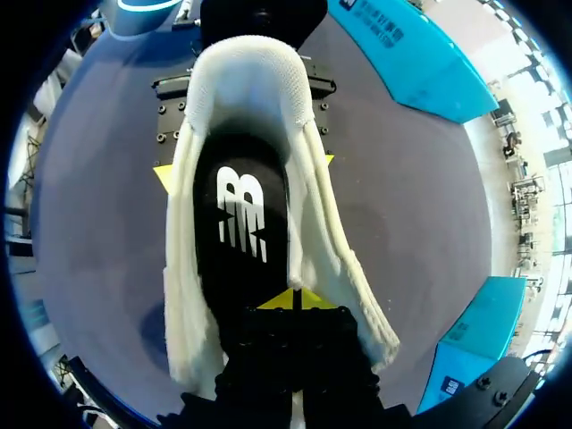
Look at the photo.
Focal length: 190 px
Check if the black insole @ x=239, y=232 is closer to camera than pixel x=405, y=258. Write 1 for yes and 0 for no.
1
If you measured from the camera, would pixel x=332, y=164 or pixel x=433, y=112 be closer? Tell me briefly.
Going with pixel x=332, y=164.
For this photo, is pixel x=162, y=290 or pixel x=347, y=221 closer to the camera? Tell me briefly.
It's pixel x=162, y=290.
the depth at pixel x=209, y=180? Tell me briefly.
Looks like 0.100 meters.
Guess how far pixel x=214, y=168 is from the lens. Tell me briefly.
Roughly 0.101 meters.
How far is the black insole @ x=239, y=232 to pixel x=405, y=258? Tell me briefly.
Around 0.185 meters, point to point.
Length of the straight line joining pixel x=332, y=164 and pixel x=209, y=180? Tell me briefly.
approx 0.118 meters
